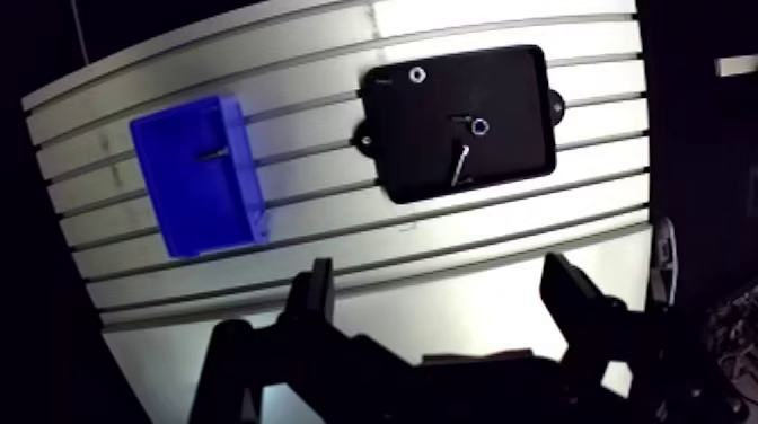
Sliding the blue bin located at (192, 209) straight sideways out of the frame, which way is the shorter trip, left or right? left
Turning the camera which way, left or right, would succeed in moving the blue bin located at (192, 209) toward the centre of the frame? left
